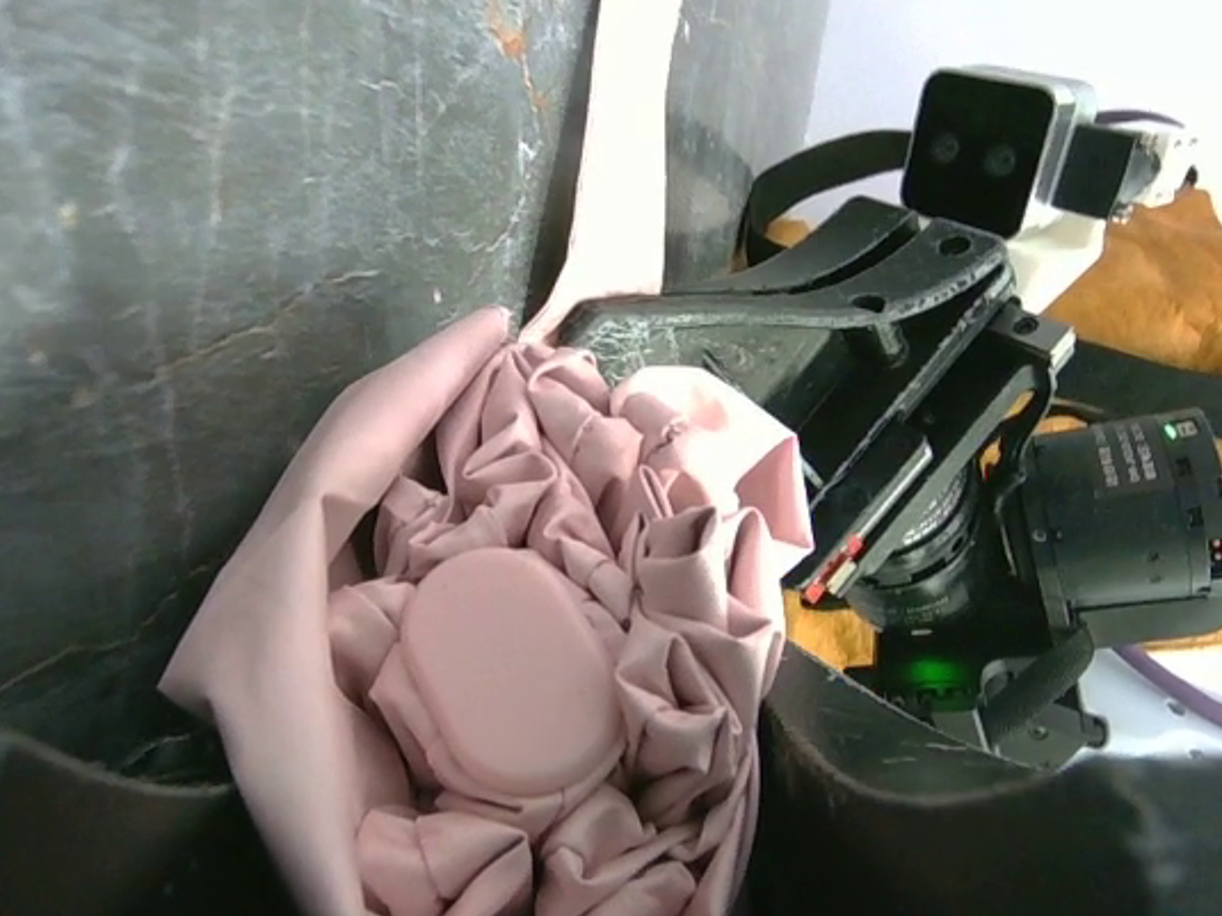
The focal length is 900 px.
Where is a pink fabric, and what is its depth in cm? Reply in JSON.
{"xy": [489, 748], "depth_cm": 8.2}
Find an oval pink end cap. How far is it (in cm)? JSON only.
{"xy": [505, 656], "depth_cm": 8.6}
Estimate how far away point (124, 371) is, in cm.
7.9
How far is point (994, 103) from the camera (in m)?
0.242
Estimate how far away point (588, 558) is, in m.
0.094
